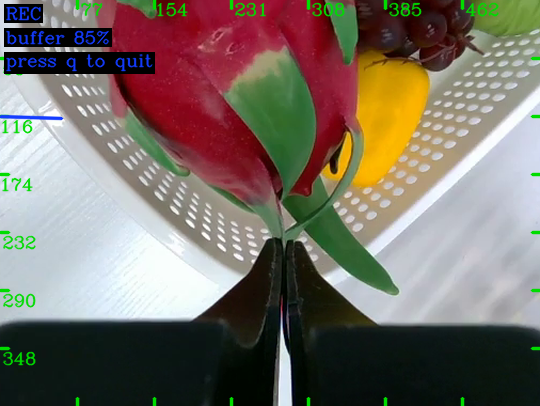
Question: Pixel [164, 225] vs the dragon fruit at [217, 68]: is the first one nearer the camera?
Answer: nope

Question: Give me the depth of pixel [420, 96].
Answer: ~247mm

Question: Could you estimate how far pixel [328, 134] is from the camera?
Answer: ~120mm

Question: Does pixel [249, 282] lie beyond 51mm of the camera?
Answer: yep

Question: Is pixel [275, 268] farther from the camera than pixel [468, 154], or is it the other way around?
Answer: pixel [468, 154]

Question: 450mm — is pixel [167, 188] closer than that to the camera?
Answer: yep

